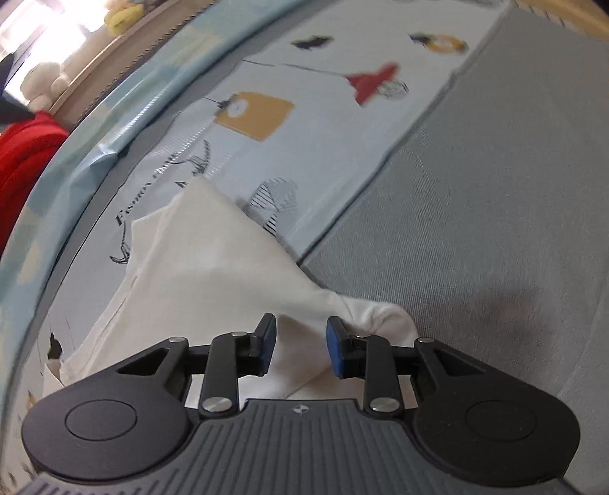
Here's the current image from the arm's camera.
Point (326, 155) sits 229 millimetres from the camera.
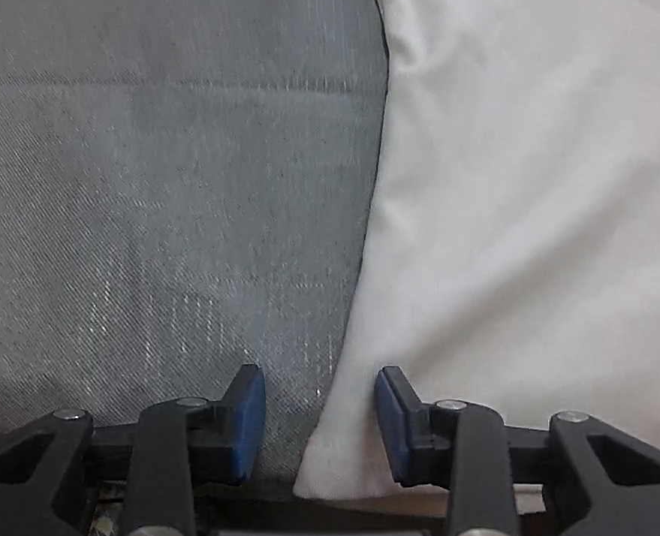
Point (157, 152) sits 205 millimetres from the camera.
